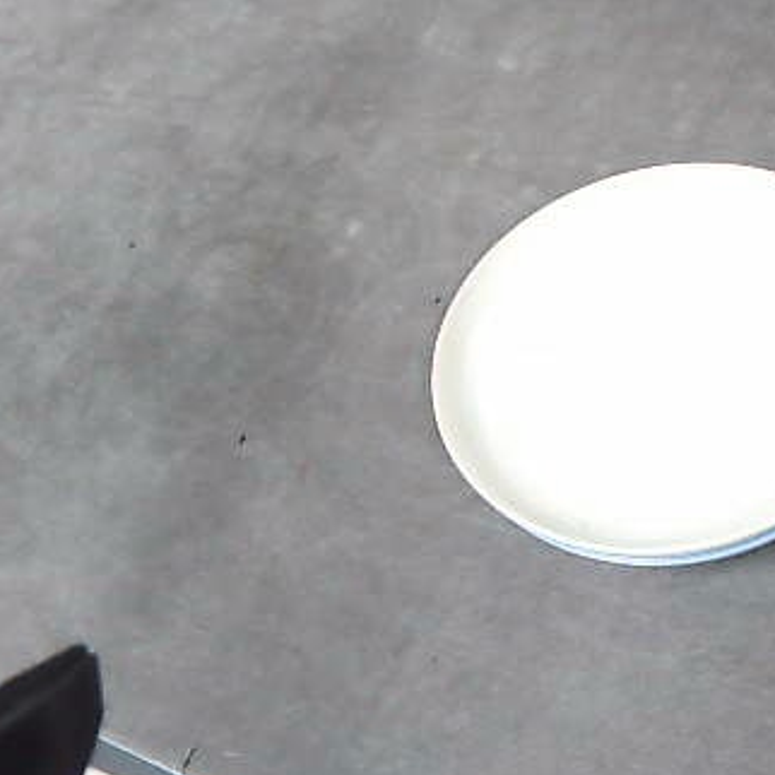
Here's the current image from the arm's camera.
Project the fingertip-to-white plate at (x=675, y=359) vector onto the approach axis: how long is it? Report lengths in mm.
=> 356
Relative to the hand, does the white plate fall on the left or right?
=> right
